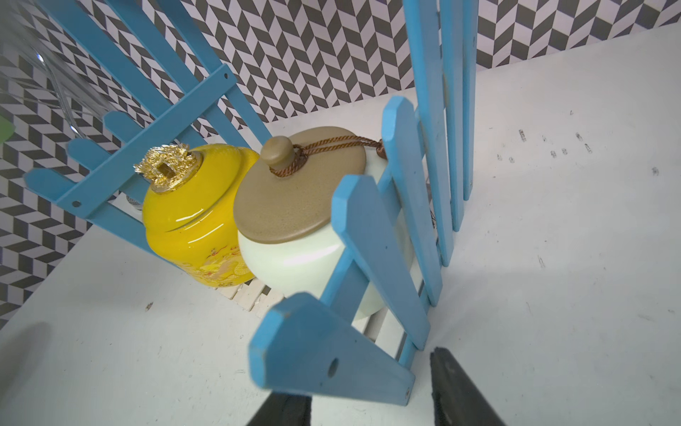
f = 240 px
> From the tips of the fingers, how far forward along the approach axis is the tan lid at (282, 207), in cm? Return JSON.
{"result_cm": 6.9}
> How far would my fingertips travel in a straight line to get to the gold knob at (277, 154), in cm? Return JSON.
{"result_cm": 11.8}
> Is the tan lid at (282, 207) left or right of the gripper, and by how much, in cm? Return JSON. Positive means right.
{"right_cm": -4.9}
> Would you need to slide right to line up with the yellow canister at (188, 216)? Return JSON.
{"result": false}
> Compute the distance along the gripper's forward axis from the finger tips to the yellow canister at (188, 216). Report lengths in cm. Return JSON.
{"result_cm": 11.6}
